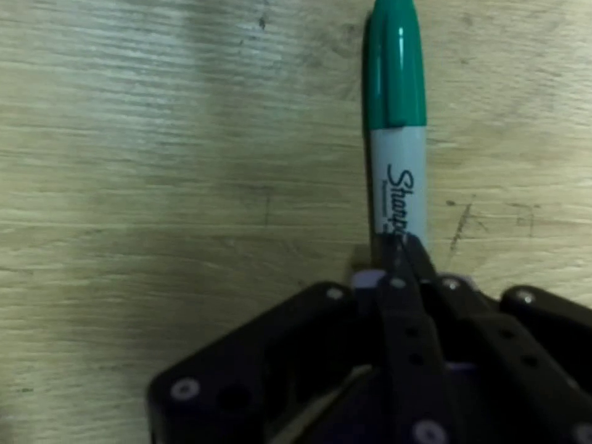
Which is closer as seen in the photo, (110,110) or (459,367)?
(459,367)

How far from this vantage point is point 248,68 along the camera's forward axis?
0.178 m

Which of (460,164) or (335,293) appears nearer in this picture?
(335,293)

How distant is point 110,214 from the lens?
171 millimetres

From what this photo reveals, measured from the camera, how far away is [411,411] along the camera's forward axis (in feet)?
0.239

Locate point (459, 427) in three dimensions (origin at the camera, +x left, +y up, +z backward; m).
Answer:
(-0.025, -0.032, -0.070)

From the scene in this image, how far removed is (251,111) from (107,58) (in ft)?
0.180

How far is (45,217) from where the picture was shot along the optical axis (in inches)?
6.57

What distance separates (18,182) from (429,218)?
162 mm

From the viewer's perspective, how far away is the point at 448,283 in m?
0.127

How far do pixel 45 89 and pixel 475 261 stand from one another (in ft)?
0.614

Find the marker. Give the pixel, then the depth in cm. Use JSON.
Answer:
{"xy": [398, 142], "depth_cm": 17.3}

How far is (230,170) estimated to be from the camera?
7.04 inches

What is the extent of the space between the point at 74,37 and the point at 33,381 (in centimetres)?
12.7

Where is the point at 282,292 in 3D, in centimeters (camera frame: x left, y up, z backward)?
(0.5, -2.9, -18.7)

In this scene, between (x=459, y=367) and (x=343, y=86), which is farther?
(x=343, y=86)

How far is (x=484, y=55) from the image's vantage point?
0.197 meters

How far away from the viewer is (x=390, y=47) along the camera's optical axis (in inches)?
6.74
